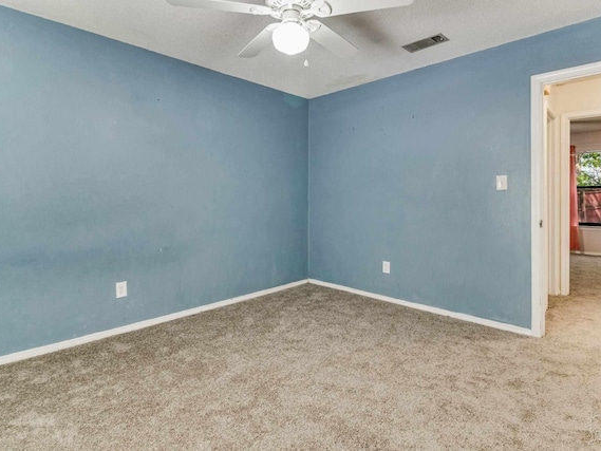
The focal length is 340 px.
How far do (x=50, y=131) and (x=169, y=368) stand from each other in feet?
5.82

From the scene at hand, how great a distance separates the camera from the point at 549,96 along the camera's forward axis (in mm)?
3299

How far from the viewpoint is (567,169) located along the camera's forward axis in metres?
3.61

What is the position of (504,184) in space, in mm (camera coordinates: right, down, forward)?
(1606, -324, 2665)

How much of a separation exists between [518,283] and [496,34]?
1.87 meters

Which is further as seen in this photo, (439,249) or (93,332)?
(439,249)

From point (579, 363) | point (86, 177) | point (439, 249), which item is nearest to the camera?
point (579, 363)

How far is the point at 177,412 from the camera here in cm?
166

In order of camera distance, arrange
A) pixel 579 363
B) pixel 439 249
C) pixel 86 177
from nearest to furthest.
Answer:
pixel 579 363, pixel 86 177, pixel 439 249

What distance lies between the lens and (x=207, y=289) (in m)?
3.24

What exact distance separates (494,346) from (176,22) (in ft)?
10.2

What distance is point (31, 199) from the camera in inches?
90.1

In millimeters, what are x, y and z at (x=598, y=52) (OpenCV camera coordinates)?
(1979, -1151, 2239)

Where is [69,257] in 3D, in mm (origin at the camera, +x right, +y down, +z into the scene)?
(-1632, 224, 2447)

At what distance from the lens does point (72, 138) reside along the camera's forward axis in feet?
8.01

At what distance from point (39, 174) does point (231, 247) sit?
1.63 metres

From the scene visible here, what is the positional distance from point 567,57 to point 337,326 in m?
2.56

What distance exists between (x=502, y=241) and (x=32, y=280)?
135 inches

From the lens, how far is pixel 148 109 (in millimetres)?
2811

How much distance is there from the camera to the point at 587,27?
2.26 metres

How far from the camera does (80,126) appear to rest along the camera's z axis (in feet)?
8.12

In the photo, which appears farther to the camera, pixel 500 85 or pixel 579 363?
pixel 500 85
